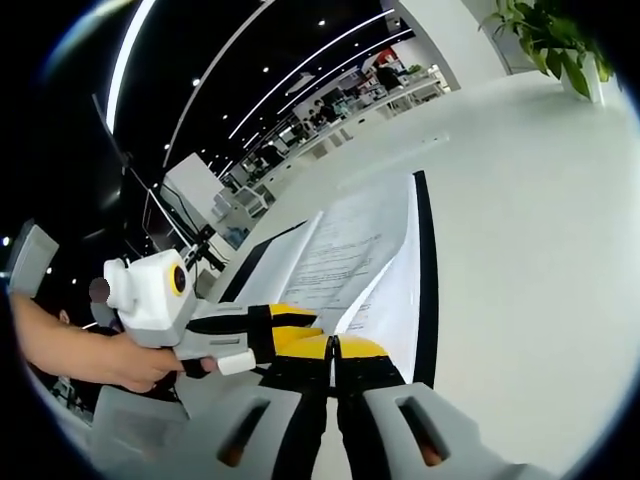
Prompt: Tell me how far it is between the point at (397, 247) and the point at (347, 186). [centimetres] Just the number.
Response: 29.5

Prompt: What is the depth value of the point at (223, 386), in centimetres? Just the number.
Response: 21.8

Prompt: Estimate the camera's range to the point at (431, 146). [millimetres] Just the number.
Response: 353

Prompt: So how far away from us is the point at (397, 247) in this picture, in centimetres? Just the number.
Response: 20.9

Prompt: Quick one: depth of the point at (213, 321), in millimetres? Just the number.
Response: 171

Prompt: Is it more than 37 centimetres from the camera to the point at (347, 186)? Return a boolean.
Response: True

